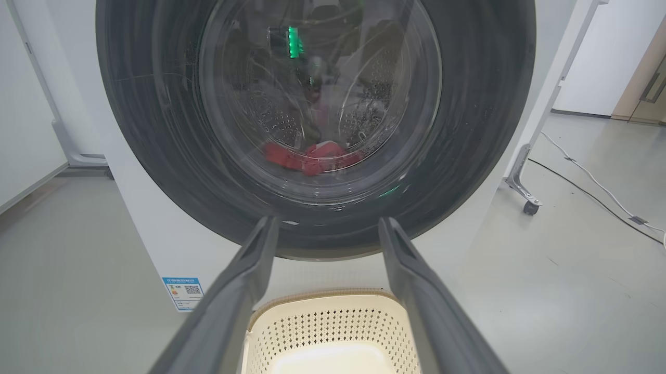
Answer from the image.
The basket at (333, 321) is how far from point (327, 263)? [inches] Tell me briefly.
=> roughly 4.2in
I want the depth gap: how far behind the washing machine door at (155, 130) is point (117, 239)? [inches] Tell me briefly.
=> About 15.0in further away.
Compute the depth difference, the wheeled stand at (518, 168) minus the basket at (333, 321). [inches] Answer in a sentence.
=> The wheeled stand at (518, 168) is farther by 22.1in.
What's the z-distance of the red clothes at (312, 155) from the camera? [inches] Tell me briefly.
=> Looks like 16.5in.
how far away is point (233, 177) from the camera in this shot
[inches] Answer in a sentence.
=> That's 13.5in.
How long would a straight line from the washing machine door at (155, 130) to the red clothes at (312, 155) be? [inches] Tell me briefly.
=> About 8.5in.
